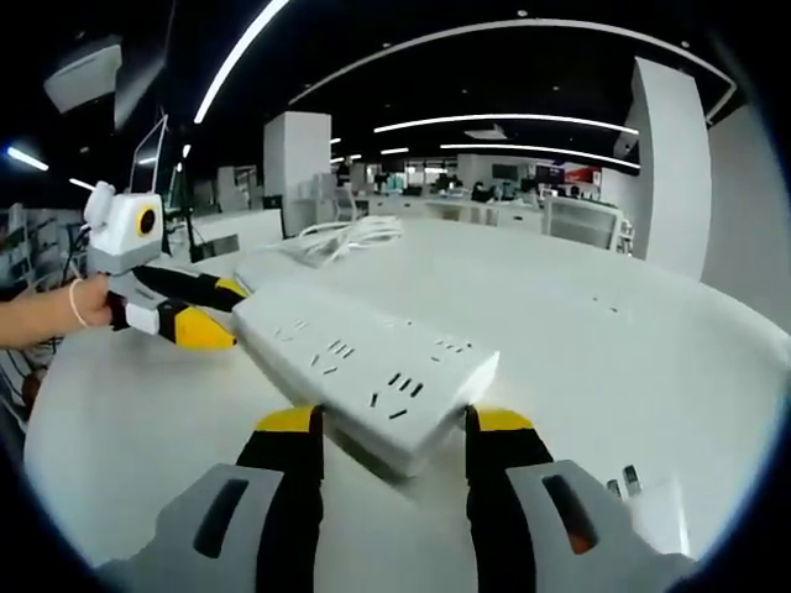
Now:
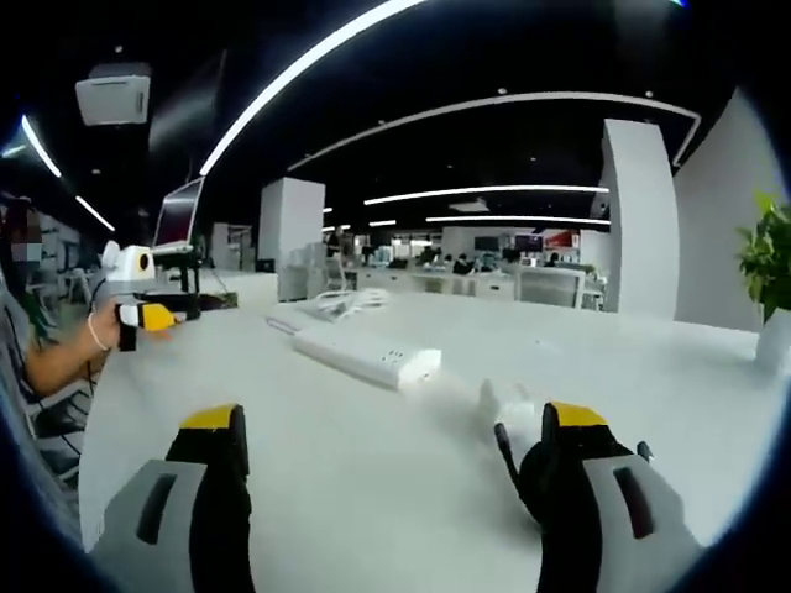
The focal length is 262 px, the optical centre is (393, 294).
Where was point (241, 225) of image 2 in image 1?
[246, 165]
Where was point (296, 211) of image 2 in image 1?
[300, 145]
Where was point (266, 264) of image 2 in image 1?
[273, 201]
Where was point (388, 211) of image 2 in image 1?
[400, 139]
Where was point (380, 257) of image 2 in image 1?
[393, 185]
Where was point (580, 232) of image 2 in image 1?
[601, 170]
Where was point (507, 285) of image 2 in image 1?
[531, 217]
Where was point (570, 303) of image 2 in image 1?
[604, 244]
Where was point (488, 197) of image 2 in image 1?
[506, 124]
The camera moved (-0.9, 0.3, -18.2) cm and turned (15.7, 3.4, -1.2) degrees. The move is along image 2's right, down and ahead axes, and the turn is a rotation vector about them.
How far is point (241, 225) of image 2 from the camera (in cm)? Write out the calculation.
Same point in image 1: (246, 165)
Lens distortion: too large to triangulate
Estimated depth ≈ 502.6 cm
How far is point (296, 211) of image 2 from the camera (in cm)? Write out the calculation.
Same point in image 1: (300, 145)
Lens distortion: too large to triangulate
Estimated depth ≈ 459.5 cm
